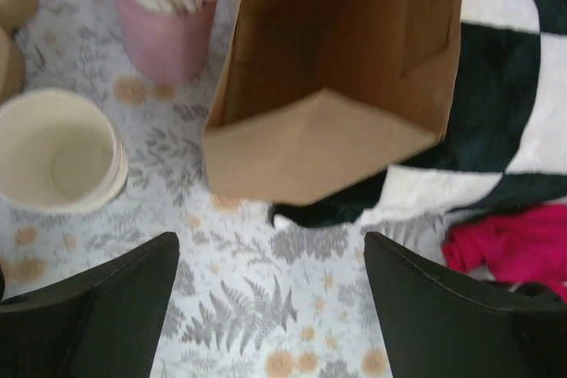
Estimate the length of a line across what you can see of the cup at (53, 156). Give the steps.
Real size ≈ 9.0 cm
Endpoints: (53, 89), (53, 213)
Size in the image = 213 - 89 = 124 px
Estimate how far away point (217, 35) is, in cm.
46.6
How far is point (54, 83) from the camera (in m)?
0.404
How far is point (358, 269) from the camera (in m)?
0.502
